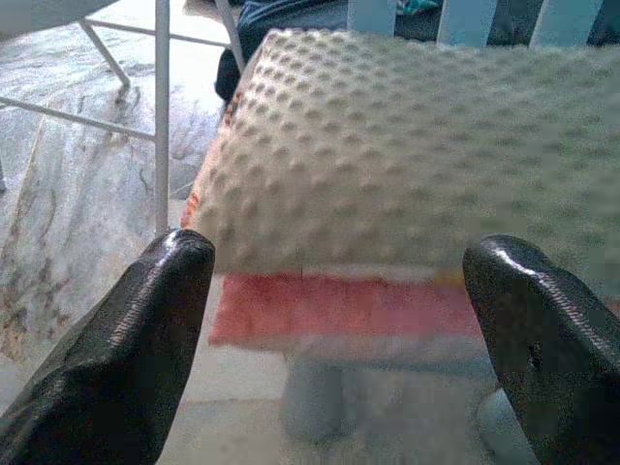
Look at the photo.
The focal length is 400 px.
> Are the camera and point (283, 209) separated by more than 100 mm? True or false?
true
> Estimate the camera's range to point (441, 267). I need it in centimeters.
20.2 cm
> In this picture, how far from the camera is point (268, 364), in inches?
22.7 in
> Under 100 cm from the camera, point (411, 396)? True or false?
true
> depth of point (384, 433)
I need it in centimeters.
51.3 cm
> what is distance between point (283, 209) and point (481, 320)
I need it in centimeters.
13.1 cm
